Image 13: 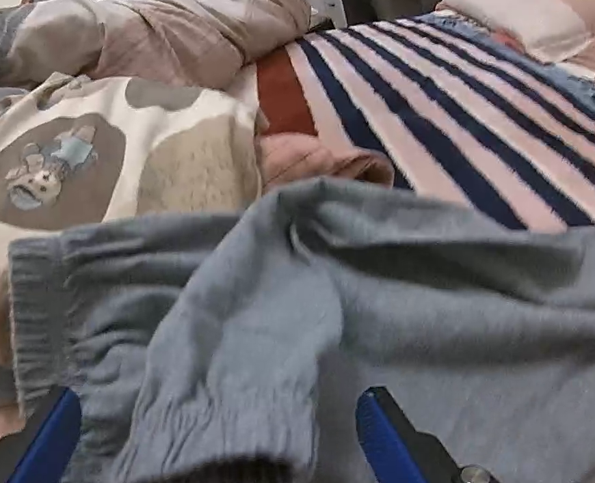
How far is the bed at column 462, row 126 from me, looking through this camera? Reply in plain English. Maybe 462 mm.
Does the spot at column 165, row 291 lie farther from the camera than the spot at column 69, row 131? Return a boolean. False
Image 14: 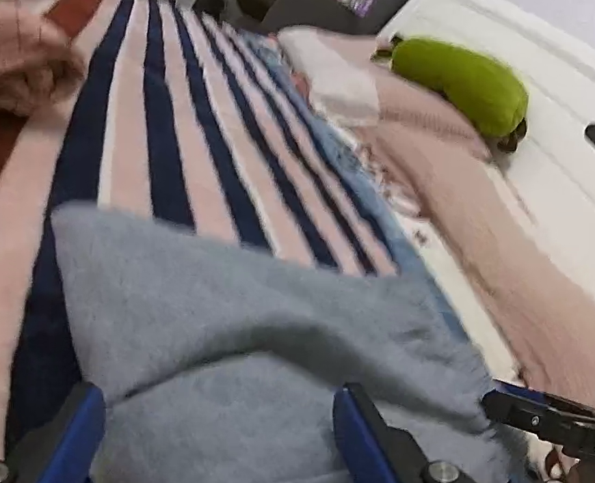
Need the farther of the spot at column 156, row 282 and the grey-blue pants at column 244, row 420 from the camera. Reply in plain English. The spot at column 156, row 282 is deeper.
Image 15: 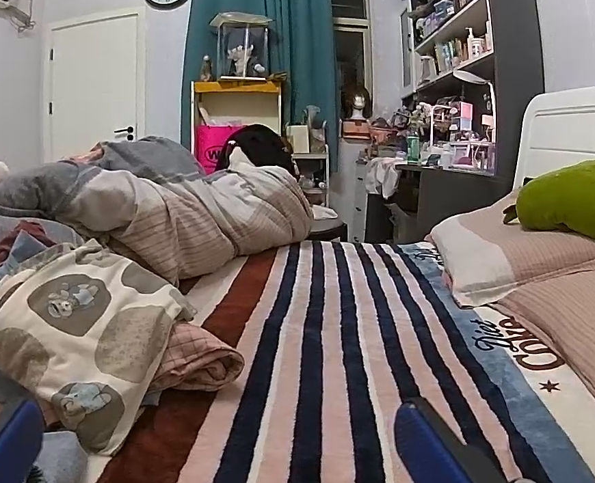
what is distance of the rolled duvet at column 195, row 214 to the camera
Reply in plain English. Close to 917 mm.
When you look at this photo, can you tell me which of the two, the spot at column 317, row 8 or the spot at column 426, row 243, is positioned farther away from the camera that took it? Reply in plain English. The spot at column 317, row 8, by depth.
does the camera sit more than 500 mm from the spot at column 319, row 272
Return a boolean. True
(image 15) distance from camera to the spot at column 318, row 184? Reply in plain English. Maybe 2998 mm.
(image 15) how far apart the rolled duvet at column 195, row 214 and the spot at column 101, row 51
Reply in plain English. My estimate is 2850 mm.
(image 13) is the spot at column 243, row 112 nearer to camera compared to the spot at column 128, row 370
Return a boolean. False
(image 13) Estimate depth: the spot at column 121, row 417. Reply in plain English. Estimated at 139 mm.
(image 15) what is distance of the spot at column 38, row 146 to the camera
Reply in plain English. Roughly 3021 mm.
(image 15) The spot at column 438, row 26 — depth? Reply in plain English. 2104 mm from the camera.
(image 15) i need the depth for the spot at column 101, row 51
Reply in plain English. It's roughly 2927 mm from the lens.
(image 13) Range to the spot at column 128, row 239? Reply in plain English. About 165 mm.
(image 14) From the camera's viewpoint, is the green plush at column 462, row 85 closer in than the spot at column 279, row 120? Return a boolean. False
